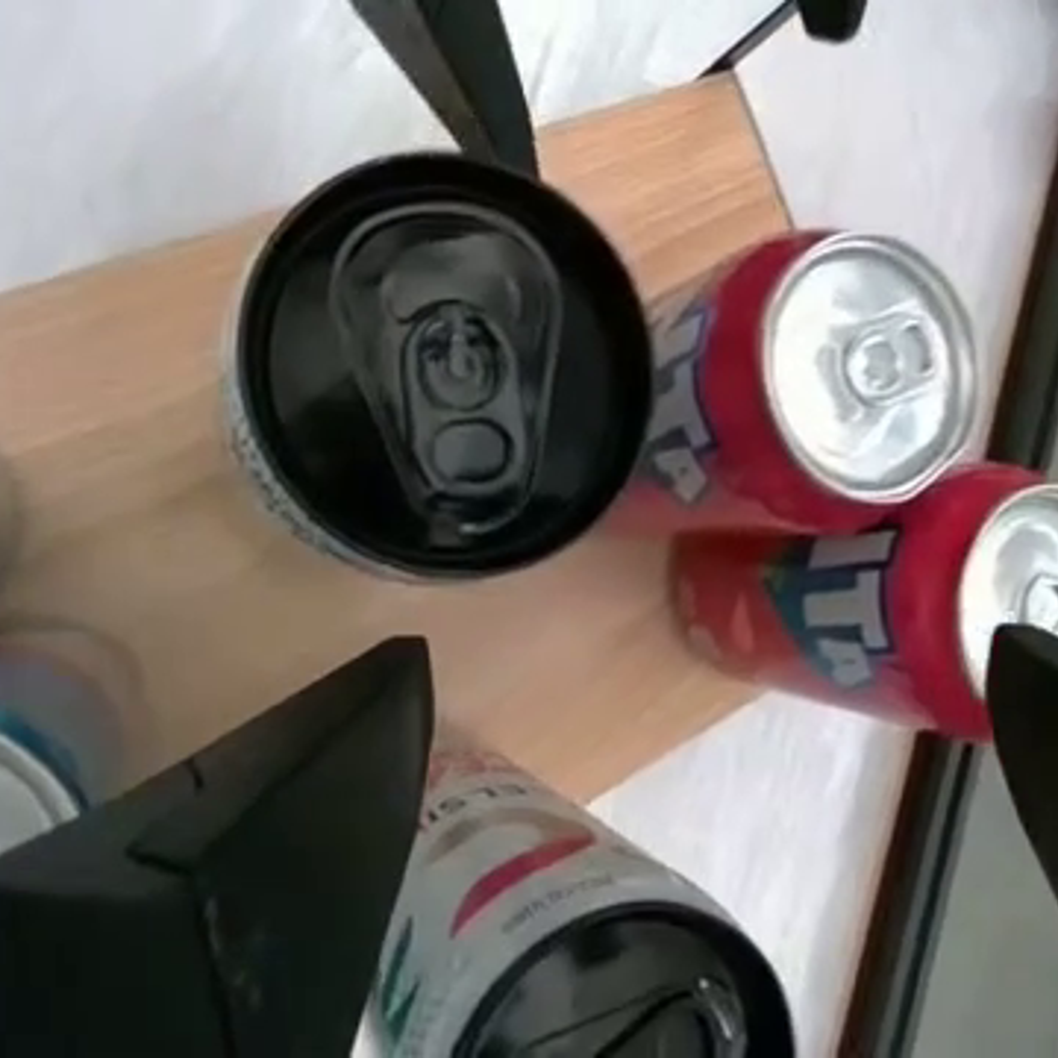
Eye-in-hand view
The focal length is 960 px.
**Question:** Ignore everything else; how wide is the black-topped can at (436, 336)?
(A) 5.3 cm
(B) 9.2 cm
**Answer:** A

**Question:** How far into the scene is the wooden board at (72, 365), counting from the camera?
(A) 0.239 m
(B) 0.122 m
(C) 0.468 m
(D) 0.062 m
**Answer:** A

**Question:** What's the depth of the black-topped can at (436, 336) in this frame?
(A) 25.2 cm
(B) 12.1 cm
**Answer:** B

